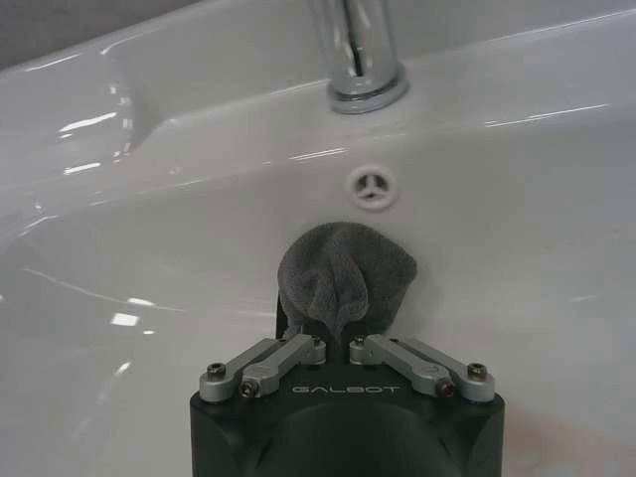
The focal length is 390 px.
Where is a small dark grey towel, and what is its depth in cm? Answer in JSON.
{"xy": [343, 273], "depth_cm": 19.3}
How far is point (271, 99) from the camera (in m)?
0.280
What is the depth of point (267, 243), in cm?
24.9
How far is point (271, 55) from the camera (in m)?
0.267
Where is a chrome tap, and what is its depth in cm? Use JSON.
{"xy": [368, 75], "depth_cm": 22.0}
